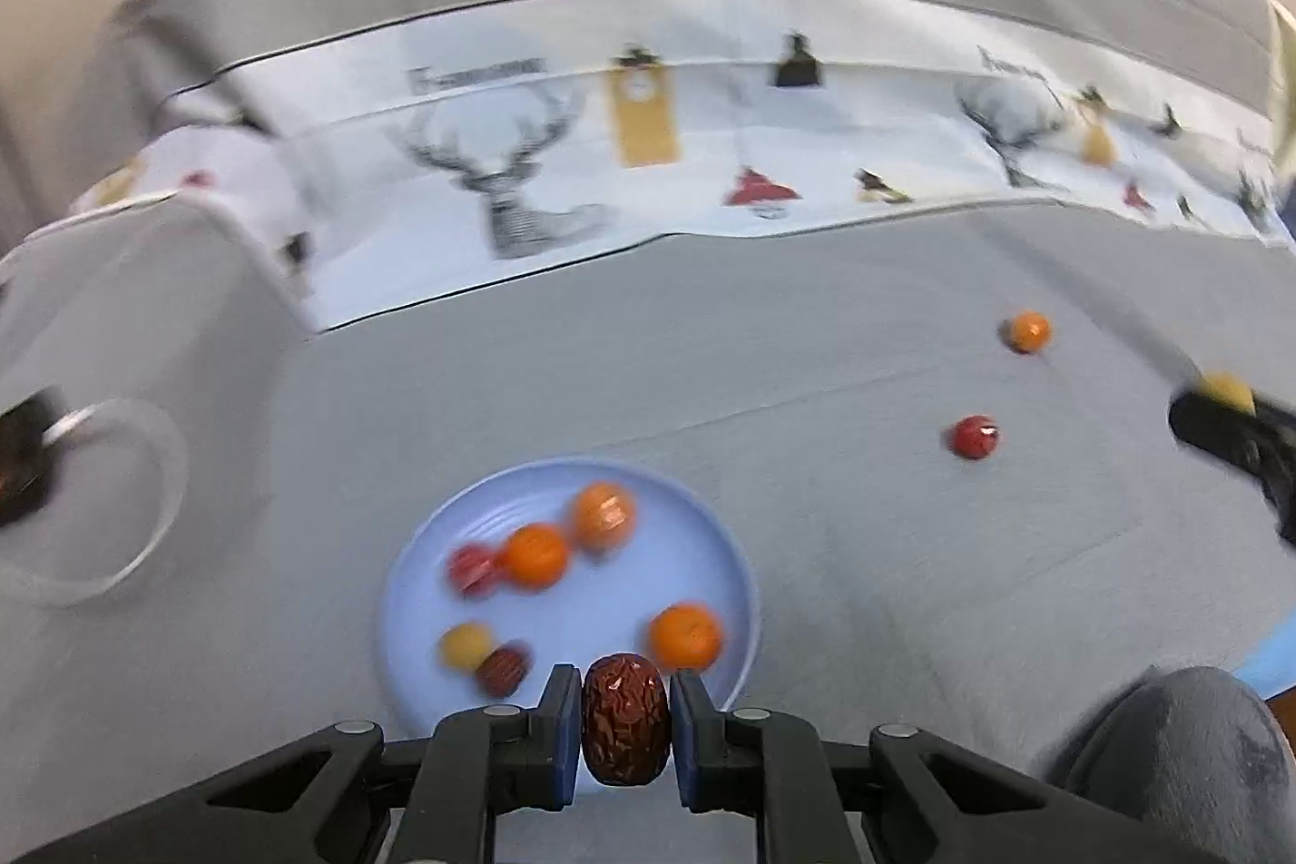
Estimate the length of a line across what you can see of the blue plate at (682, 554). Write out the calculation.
Actual size ≈ 19.5 cm
Edge pixels: (381, 605), (751, 574)
Apparent size = sqrt((751 - 381)^2 + (605 - 574)^2) = 371 px
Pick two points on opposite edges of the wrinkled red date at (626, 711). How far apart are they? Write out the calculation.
Actual size ≈ 2.7 cm
Edge pixels: (626, 653), (626, 785)
Apparent size = 785 - 653 = 132 px
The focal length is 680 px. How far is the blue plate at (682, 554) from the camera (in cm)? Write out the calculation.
Distance = focal length * actual size / apparent size = 680 * 19.5 / 371 = 35.7 cm
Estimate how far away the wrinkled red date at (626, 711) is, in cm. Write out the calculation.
Distance = focal length * actual size / apparent size = 680 * 2.7 / 132 = 13.9 cm
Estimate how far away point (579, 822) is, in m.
0.296
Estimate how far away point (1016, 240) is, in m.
0.571
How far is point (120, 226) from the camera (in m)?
0.337
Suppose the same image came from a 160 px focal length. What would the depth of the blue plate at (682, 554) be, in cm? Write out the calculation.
Distance = focal length * actual size / apparent size = 160 * 19.5 / 371 = 8.4 cm
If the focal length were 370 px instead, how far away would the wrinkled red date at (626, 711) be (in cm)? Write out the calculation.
Distance = focal length * actual size / apparent size = 370 * 2.7 / 132 = 7.6 cm
